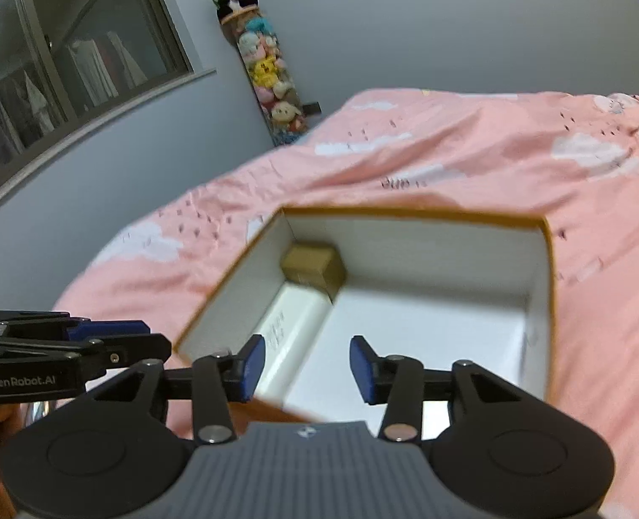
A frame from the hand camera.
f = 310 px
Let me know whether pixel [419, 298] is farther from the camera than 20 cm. Yes
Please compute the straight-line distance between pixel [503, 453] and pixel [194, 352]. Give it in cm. Roughly 29 cm.
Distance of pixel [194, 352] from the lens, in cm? 28 cm or so.
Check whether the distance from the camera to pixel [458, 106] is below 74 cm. Yes
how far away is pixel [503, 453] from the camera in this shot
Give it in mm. Pixel [503, 453] sits about 46 mm away.
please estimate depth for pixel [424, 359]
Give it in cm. Estimated at 30 cm.
